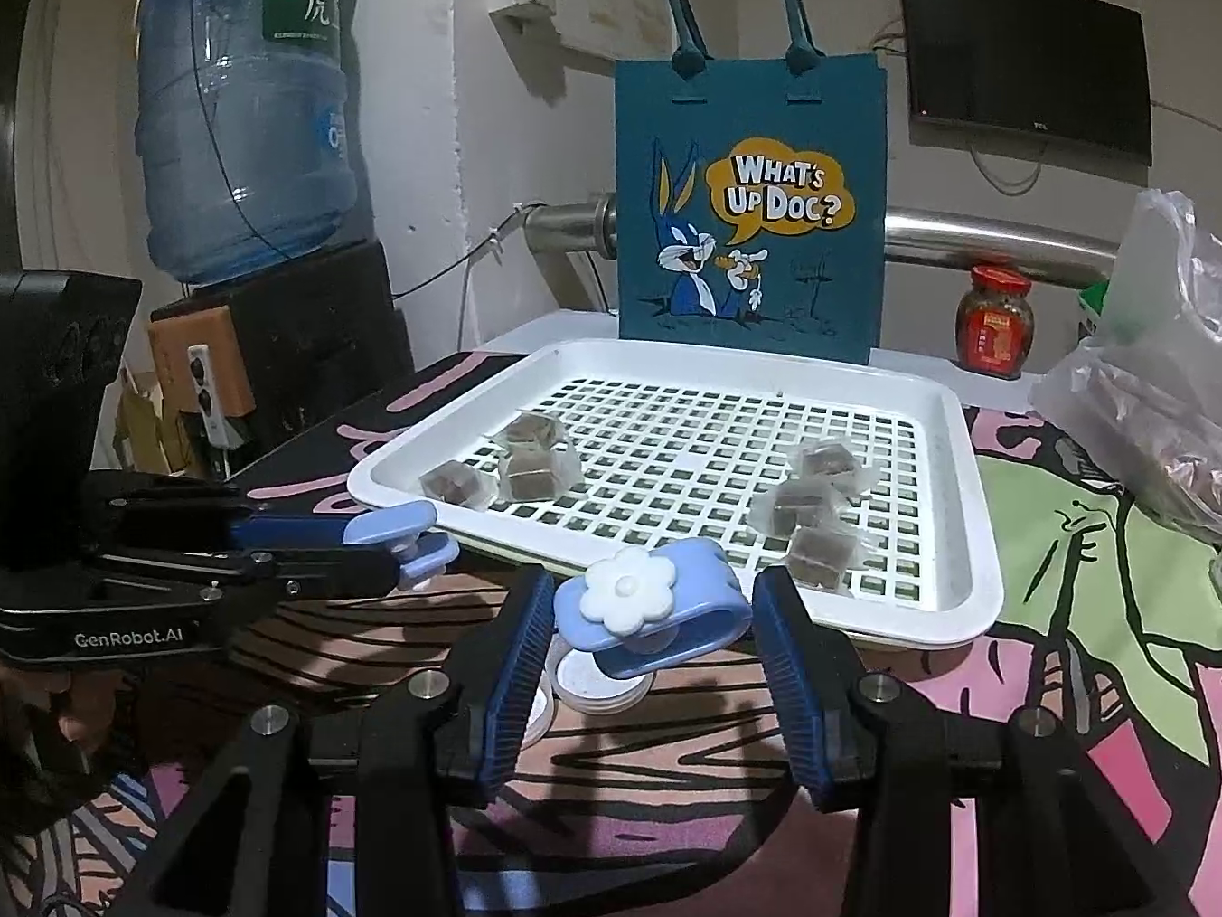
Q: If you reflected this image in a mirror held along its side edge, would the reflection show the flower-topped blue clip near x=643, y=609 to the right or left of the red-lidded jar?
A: Right
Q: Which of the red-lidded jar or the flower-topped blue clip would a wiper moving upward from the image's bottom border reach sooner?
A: The flower-topped blue clip
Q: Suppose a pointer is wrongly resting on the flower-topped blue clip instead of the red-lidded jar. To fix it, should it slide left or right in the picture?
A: Right
